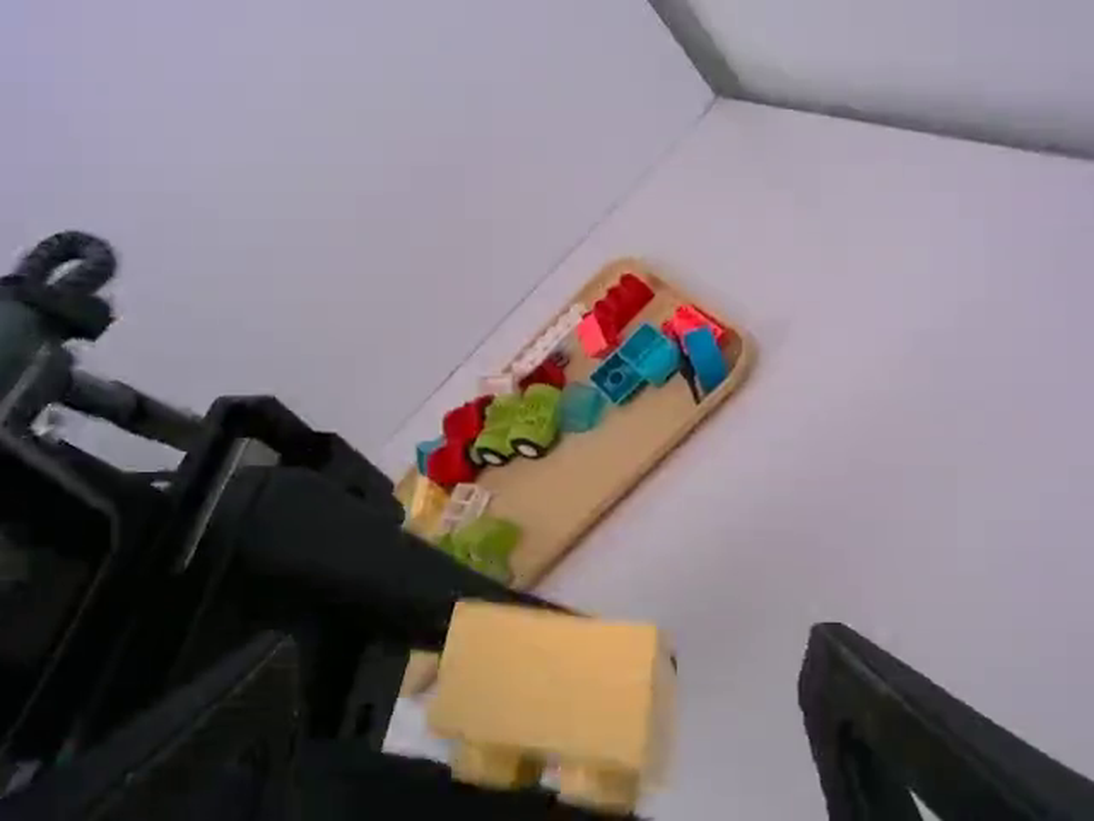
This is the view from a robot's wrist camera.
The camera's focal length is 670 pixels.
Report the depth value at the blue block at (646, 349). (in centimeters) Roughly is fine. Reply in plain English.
The blue block at (646, 349) is at a depth of 51 cm.
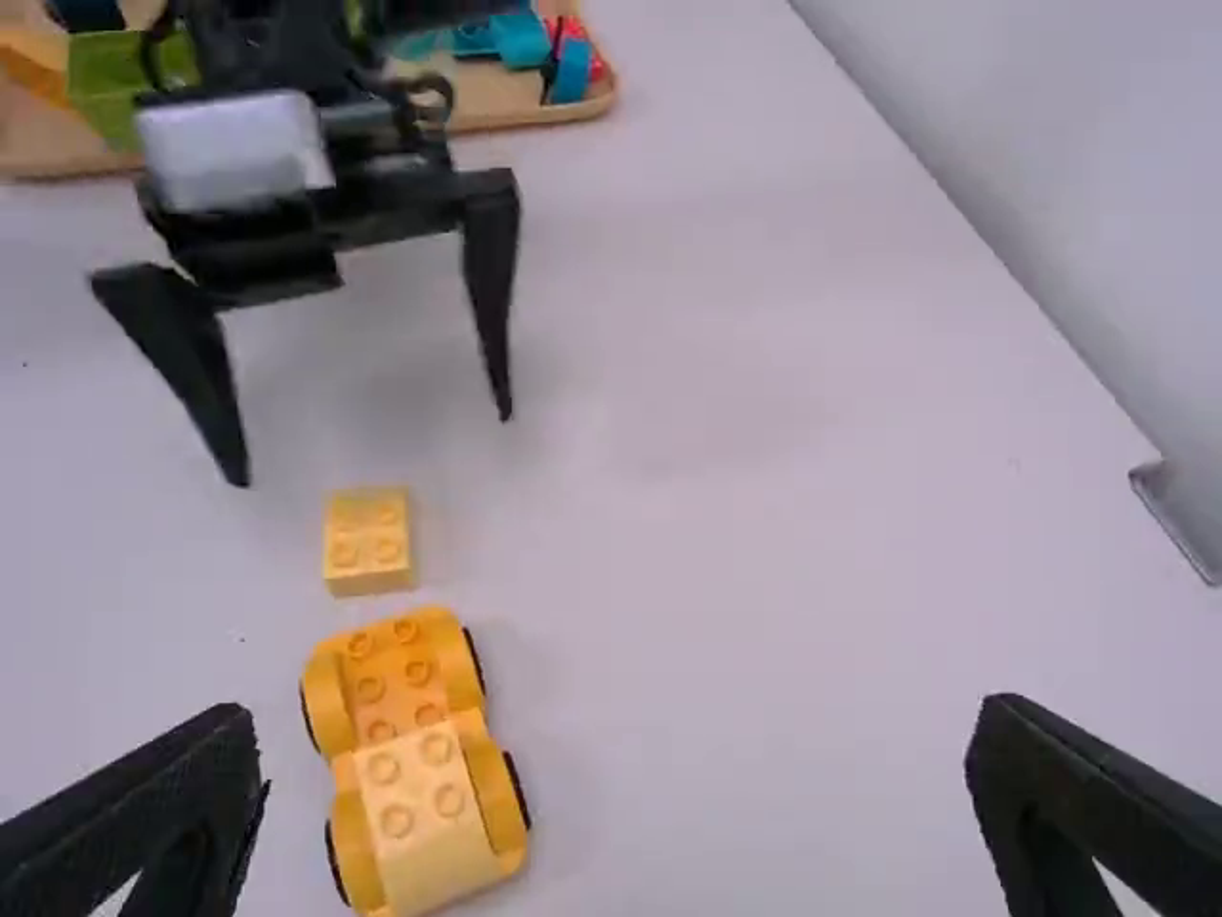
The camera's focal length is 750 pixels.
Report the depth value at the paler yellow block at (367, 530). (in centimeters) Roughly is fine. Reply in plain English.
The paler yellow block at (367, 530) is at a depth of 29 cm.
